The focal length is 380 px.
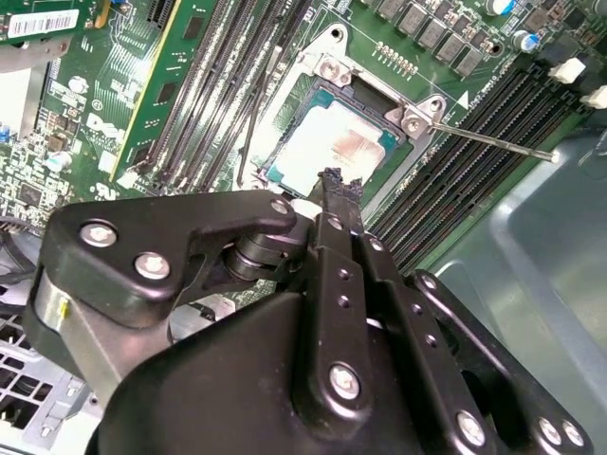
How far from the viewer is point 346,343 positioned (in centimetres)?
7.0

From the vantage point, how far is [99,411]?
0.620 feet

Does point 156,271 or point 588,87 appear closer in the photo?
point 156,271

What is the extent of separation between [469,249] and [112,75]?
0.201 metres

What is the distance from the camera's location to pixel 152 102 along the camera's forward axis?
157mm

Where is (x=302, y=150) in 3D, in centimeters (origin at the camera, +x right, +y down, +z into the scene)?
(0.0, -3.6, 18.2)

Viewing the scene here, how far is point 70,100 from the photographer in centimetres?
18.3

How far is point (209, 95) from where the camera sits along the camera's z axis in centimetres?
17.5

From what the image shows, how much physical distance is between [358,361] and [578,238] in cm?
13.7

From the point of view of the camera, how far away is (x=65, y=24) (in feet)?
0.437

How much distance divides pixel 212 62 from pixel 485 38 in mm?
118

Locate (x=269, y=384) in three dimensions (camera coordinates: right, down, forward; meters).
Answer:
(-0.005, 0.027, 0.063)

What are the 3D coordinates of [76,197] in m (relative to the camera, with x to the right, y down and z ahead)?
(-0.129, -0.016, 0.213)

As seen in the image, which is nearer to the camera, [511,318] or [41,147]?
[511,318]

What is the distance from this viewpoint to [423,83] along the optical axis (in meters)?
0.170

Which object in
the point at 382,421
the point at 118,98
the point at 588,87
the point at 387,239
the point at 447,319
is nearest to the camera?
the point at 382,421

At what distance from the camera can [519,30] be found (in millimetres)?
157

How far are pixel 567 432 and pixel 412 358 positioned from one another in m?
0.039

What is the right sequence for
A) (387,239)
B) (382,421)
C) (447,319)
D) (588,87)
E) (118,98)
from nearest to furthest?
(382,421) < (447,319) < (588,87) < (118,98) < (387,239)

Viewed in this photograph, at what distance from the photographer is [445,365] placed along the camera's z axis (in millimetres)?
78

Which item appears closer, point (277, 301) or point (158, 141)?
point (277, 301)

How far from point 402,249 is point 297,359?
0.160 m

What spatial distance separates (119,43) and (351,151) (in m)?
0.116
